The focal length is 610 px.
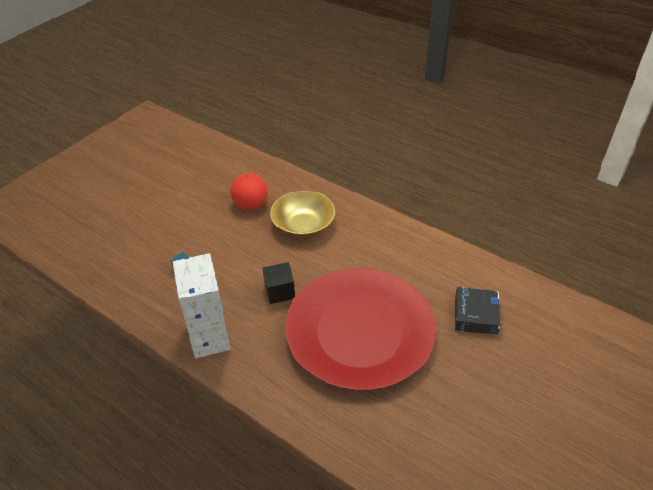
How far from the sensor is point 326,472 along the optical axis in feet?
3.06

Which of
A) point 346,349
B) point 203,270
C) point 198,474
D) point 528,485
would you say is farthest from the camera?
point 198,474

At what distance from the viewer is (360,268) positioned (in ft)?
3.89

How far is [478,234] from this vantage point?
7.382 ft

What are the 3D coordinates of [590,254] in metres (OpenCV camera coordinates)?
(0.927, 0.032, 2.173)

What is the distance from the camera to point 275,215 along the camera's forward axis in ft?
4.26

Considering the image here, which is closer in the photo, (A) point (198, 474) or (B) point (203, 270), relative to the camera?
(B) point (203, 270)

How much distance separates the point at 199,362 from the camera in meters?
1.07

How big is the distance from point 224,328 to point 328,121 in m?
1.89

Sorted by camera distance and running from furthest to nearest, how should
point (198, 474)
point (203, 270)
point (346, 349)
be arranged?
point (198, 474) → point (346, 349) → point (203, 270)

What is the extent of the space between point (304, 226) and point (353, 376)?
1.273 feet

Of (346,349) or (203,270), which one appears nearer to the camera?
(203,270)

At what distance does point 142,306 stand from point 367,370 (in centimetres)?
44.5

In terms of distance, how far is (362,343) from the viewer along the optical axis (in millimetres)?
1086

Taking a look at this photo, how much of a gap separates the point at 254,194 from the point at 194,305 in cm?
38.0

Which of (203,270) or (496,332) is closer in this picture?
(203,270)

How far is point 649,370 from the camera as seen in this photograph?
104.3 centimetres

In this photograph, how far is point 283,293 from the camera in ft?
3.75

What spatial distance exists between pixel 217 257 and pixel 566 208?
1584 millimetres

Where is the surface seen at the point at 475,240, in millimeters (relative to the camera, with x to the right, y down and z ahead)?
(539, -16, 2229)

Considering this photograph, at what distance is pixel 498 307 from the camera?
1109 mm

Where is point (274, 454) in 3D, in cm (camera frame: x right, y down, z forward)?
(-14.1, 56.8, 166.3)

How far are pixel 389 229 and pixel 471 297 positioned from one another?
0.823ft
